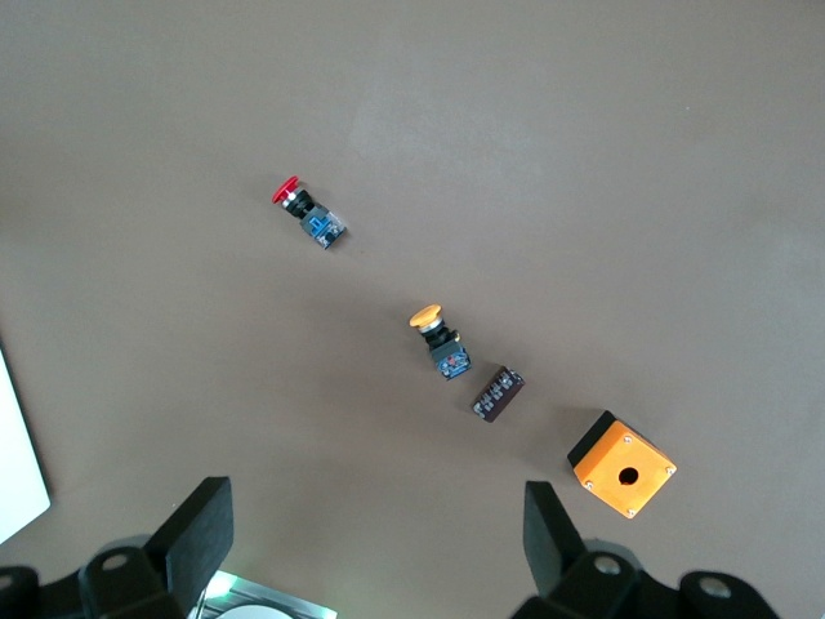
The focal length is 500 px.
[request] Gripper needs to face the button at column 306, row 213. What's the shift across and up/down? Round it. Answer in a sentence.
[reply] The horizontal and vertical correction to target the button at column 306, row 213 is 10 cm to the left and 12 cm up.
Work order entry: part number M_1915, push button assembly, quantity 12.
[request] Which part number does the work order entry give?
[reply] The part number is M_1915.
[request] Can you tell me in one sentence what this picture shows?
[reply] A grey surface holds a red push button, a yellow push button, a small dark block with metal terminals and an orange and black box with a hole in it, with dark gripper fingers at the bottom edge.
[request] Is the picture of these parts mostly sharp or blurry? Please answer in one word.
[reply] Sharp
